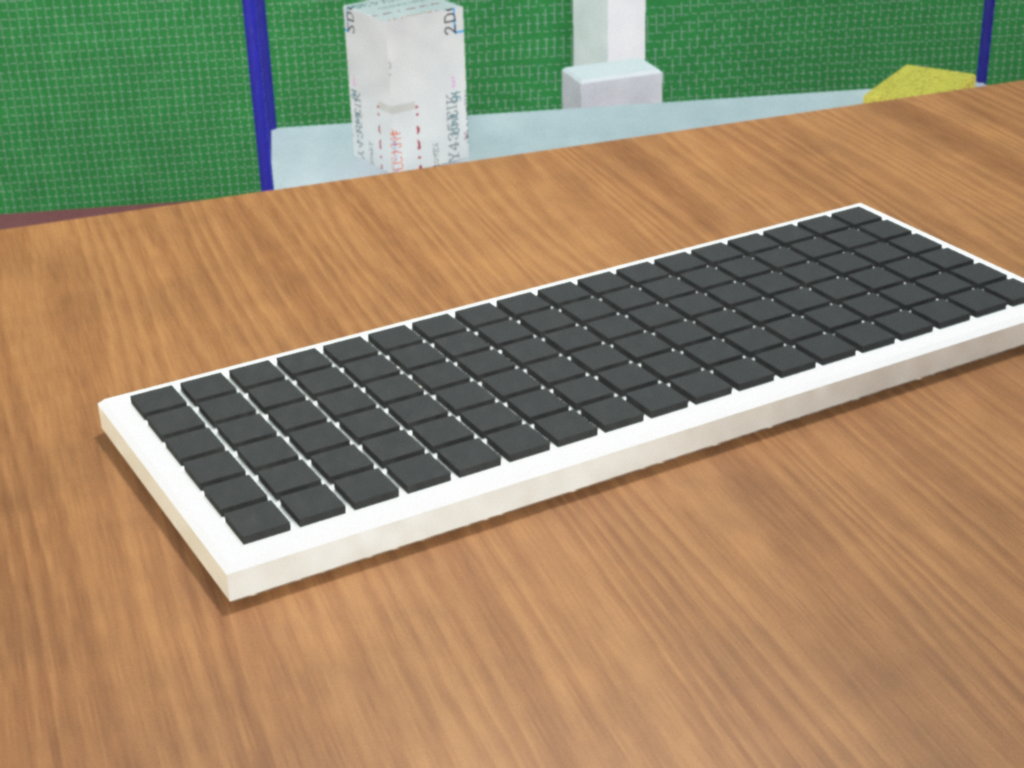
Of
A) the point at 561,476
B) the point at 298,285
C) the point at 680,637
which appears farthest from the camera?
the point at 298,285

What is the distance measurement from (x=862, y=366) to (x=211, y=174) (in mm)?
2286

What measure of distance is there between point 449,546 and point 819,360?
166mm

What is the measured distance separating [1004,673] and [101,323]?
15.72 inches

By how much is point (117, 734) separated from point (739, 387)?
0.834 feet

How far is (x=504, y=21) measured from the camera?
8.941 ft

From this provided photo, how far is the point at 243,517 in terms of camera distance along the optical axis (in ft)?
1.72

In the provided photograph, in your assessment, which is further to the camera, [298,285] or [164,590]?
[298,285]

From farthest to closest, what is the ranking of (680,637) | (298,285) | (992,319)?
(298,285) → (992,319) → (680,637)

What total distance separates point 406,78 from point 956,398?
2.620ft

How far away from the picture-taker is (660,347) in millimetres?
622

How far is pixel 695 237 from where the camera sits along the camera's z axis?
761mm

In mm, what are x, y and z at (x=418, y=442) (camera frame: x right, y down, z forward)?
(-32, 20, 569)

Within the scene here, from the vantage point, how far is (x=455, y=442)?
1.852 ft

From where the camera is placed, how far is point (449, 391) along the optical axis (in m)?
0.59

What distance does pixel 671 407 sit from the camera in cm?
58.2

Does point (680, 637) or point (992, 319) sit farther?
point (992, 319)

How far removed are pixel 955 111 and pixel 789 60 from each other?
6.444ft

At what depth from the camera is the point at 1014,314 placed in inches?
25.46

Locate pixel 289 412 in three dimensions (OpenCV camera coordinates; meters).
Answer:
(-0.079, 0.010, 0.584)

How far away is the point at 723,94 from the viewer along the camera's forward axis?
2.83 metres

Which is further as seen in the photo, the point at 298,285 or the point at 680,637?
the point at 298,285

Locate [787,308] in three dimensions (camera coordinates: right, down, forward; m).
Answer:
(0.109, -0.030, 0.654)
